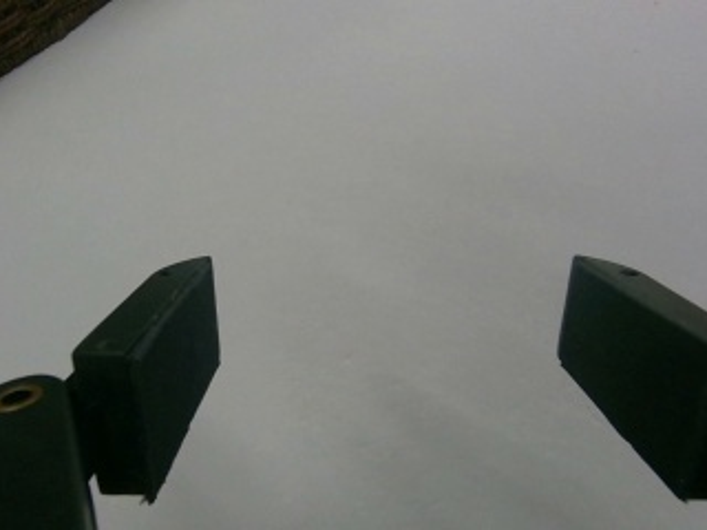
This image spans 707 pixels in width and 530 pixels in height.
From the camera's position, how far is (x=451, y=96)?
0.237 meters

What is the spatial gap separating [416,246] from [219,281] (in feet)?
0.275

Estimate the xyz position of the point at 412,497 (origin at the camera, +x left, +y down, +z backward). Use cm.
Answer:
(-1.8, 7.3, -15.0)

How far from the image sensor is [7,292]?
219 mm

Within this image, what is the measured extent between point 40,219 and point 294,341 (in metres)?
0.157

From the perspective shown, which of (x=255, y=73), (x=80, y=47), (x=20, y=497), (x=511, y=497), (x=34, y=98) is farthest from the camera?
(x=80, y=47)

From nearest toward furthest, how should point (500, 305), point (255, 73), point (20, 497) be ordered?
point (20, 497), point (500, 305), point (255, 73)

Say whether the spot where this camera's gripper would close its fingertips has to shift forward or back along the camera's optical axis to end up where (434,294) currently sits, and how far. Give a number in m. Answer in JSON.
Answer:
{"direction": "forward", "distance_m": 0.072}

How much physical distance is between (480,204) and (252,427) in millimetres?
126

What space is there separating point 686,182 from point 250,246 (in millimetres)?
180

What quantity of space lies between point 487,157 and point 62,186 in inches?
8.53

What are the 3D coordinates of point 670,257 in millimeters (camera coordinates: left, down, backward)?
(-116, -3, -177)

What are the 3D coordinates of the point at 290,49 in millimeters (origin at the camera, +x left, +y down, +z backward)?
(37, -126, -279)

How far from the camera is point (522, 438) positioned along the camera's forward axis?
15.4 cm

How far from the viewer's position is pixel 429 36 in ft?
0.865

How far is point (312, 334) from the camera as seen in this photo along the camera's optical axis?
18.4cm

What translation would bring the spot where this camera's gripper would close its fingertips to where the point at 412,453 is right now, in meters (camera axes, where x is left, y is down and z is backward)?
(-0.013, 0.055, -0.044)

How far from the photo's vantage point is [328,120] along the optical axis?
9.56 inches

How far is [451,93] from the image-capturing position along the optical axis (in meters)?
0.238

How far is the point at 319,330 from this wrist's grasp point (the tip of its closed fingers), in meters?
0.077

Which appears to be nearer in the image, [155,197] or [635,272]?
[635,272]

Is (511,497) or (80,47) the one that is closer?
(511,497)

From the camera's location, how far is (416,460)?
156mm

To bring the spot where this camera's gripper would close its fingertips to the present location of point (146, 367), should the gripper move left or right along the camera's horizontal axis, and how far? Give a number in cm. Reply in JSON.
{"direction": "left", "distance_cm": 3.6}

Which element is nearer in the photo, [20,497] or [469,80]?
[20,497]

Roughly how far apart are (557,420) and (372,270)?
8.5 centimetres

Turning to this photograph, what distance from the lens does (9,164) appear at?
0.267 m
